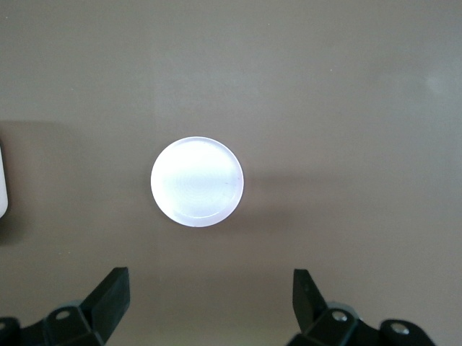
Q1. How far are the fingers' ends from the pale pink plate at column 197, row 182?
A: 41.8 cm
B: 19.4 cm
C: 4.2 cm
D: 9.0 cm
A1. A

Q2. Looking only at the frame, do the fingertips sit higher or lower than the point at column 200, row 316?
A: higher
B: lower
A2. A

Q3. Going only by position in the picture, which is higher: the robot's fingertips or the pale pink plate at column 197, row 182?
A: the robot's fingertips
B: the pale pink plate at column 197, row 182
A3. B

